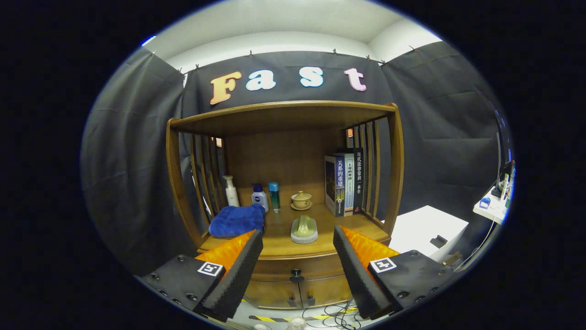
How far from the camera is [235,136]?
604 mm

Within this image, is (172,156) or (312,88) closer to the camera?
(172,156)

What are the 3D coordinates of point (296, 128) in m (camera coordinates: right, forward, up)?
(-0.003, 0.573, 0.193)

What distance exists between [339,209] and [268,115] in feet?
1.399

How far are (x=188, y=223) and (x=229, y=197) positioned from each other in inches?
10.56

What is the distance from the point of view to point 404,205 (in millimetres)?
1092

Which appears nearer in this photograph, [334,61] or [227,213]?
[227,213]

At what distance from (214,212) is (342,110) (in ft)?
1.784

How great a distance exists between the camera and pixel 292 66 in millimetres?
1004

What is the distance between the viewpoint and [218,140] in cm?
56.4

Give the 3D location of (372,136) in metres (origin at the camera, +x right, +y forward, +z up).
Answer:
(0.254, 0.452, 0.135)

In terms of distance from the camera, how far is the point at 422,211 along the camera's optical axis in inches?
25.34

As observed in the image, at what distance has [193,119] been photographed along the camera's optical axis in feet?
0.893

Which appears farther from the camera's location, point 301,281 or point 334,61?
point 334,61

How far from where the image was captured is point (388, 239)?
1.084ft

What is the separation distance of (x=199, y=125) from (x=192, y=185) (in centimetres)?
92.0

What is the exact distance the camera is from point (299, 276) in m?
0.314

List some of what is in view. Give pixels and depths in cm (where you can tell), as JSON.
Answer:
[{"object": "saucer", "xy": [296, 208], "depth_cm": 60.9}, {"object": "countertop", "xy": [279, 245], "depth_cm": 37.0}, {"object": "dark round knob", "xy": [296, 276], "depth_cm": 31.1}, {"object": "white box", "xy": [428, 231]}, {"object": "blue cloth", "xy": [237, 221], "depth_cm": 41.4}, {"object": "white pump bottle", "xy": [231, 191], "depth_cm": 56.5}]
